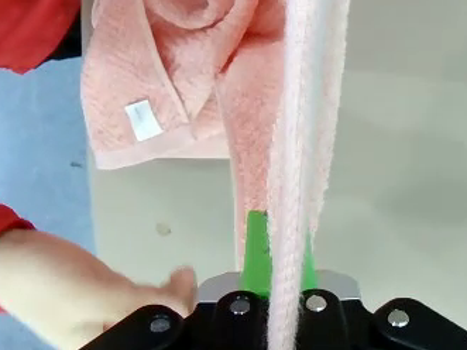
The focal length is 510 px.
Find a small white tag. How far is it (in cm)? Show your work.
Location: (138, 119)
Opposite edges: (136, 101), (150, 138)
Size in the image = √((150 - 136)² + (138 - 101)²) = 40 px
Real size ≈ 4.4 cm
Distance from the camera = focal length · real size / size in the image = 510 · 4.4 / 40 = 56.1 cm
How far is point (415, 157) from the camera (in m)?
0.492
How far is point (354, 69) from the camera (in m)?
0.488
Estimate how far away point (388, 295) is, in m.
0.535
